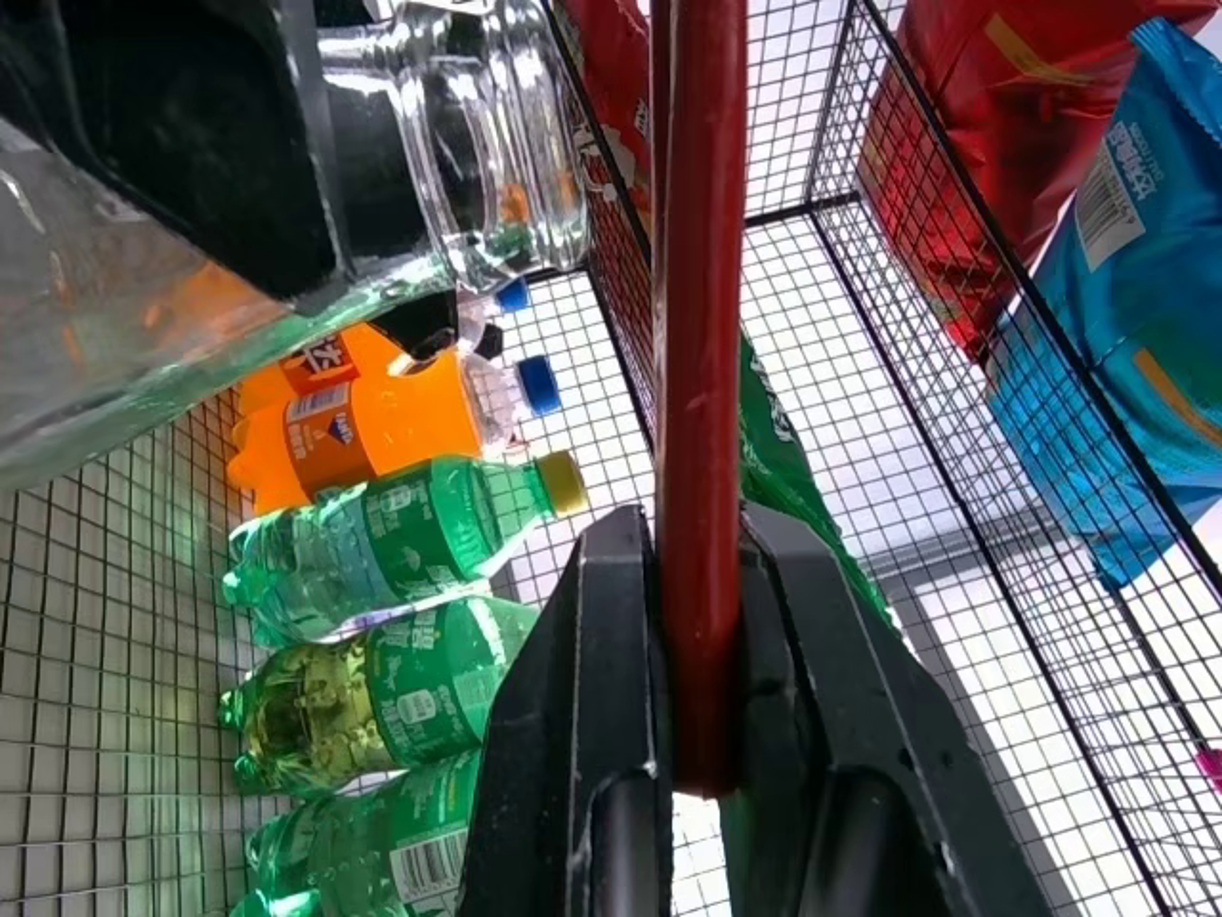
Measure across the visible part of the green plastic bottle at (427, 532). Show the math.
Actual size ~ 16.1 cm
Endpoints: (228, 598), (582, 481)
Apparent size = sqrt((582 - 228)**2 + (598 - 481)**2) = 373 px
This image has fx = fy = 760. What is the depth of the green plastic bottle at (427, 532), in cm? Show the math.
Depth = focal length * actual size / apparent size = 760 * 16.1 / 373 = 32.8 cm
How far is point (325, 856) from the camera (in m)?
0.267
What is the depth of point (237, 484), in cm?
35.1
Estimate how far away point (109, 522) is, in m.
0.261
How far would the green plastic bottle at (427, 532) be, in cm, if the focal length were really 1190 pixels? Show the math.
Depth = focal length * actual size / apparent size = 1190 * 16.1 / 373 = 51.4 cm
